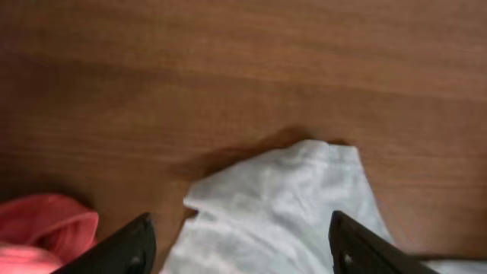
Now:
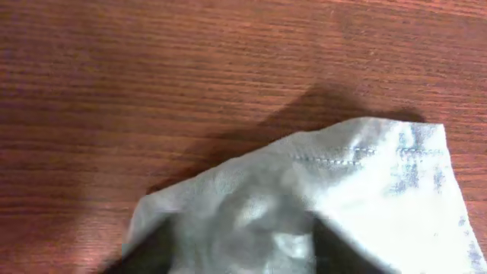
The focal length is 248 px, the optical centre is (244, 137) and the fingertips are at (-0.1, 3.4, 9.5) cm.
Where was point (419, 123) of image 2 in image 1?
[342, 146]
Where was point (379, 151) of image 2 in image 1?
[318, 161]
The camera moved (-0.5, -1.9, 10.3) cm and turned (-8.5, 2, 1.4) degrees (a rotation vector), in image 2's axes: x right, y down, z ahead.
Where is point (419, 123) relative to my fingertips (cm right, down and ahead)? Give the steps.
Same point in image 1: (342, 146)
Lens distortion: small
Corrected for the turn = (342, 146) rotated by (8.5, -2, -1.4) degrees = (332, 107)
Shift in x = 332 - 419 = -87 px
Pixels from centre = 332 - 244 = 88 px
Depth = (focal length × move right - pixels from centre × move ahead) / shift = (248 × (-0.5) - 88 × 10.3) / (-87) = (-124 - 906.4) / (-87) = -1030.4 / (-87) = 11.8 cm
Right of the camera ≈ 8.5 cm
Down from the camera ≈ -0.7 cm
From the fingertips = (right, down, depth) - fingertips = (8.5, -0.7, 11.8) - (-0.1, 3.4, 9.5) = (8.6, -4.1, 2.3) cm
Is that point where the fingertips would close? no
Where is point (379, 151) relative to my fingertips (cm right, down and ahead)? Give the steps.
Same point in image 1: (318, 161)
Lens distortion: small
Corrected for the turn = (318, 161) rotated by (8.5, -2, -1.4) degrees = (309, 122)
Shift in x = 309 - 379 = -70 px
Pixels from centre = 309 - 244 = 65 px
Depth = (focal length × move right - pixels from centre × move ahead) / shift = (248 × (-0.5) - 65 × 10.3) / (-70) = (-124 - 669.5) / (-70) = -793.5 / (-70) = 11.3 cm
Right of the camera = (x - centre x) × depth / focal length = (379 - 244) × 11.3 / 248 = 6.2 cm
Down from the camera = (y - centre y) × depth / focal length = (151 - 137) × 11.3 / 248 = 0.6 cm
From the fingertips = (right, down, depth) - fingertips = (6.2, 0.6, 11.3) - (-0.1, 3.4, 9.5) = (6.3, -2.8, 1.8) cm
Is that point where the fingertips would close? no
